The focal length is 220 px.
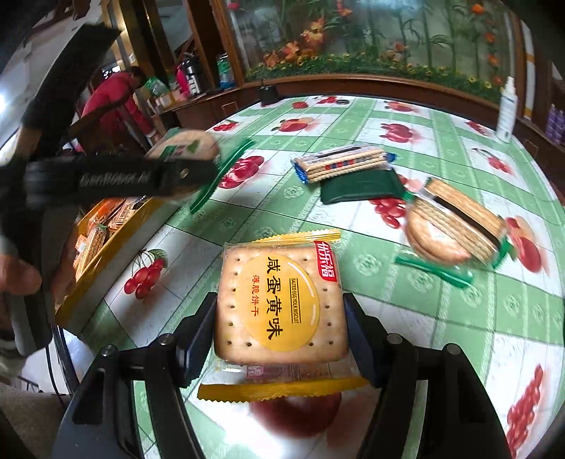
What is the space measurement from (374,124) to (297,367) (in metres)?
0.41

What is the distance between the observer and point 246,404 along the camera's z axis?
11.3cm

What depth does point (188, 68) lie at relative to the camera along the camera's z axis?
1267 mm

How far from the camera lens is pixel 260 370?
0.307 ft

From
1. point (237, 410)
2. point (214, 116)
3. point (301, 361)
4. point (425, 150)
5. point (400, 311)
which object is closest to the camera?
point (301, 361)

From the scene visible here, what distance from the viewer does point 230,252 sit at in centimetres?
12.6

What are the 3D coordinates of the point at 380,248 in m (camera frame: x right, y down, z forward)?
(0.087, 0.008, 0.173)

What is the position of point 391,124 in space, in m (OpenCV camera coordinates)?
(0.215, -0.220, 0.336)

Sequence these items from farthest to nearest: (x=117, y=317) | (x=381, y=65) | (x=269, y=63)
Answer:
(x=269, y=63) > (x=381, y=65) > (x=117, y=317)

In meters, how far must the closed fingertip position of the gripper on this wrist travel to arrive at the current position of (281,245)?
0.03

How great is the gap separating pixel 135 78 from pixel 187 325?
174.7 centimetres

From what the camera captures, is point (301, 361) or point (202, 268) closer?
point (301, 361)

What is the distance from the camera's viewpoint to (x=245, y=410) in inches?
4.32

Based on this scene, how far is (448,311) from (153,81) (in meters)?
2.24

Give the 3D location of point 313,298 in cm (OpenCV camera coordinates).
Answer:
(1.7, 3.0, 10.6)

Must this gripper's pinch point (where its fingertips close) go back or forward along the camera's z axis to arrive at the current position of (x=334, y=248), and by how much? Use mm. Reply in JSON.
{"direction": "forward", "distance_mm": 55}

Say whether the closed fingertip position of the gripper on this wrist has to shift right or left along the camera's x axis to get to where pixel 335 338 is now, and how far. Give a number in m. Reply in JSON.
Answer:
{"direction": "right", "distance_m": 0.026}

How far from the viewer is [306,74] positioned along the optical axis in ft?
3.29

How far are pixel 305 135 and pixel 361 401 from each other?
0.38 m

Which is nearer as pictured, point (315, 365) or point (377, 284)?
point (315, 365)

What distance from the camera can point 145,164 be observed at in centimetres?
8.1

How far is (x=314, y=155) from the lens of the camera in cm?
25.3

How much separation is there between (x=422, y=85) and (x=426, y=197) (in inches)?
43.28

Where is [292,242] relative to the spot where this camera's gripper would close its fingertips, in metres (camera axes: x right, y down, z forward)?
(0.006, -0.034, 0.005)

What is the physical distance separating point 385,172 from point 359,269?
12.9 centimetres

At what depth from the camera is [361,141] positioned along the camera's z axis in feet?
1.00

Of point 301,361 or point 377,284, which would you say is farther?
point 377,284
